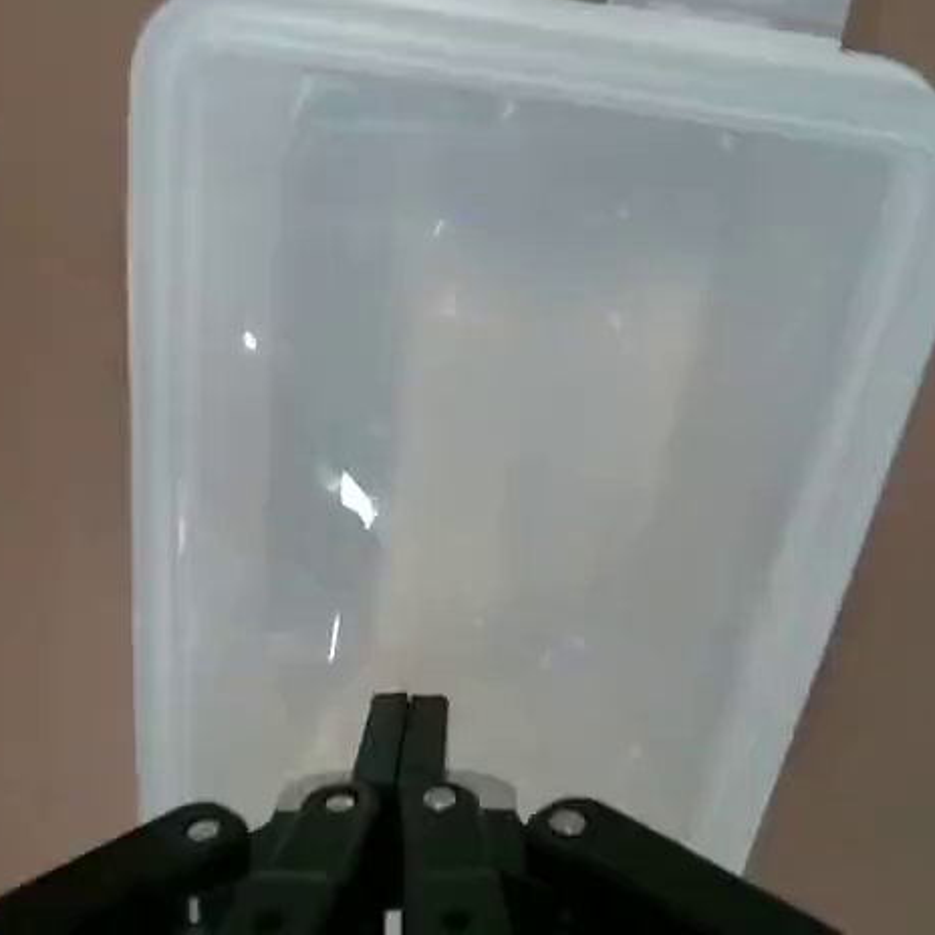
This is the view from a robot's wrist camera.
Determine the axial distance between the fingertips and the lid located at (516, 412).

4.5in

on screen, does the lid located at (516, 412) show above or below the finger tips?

above

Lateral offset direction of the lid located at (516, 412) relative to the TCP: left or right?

right

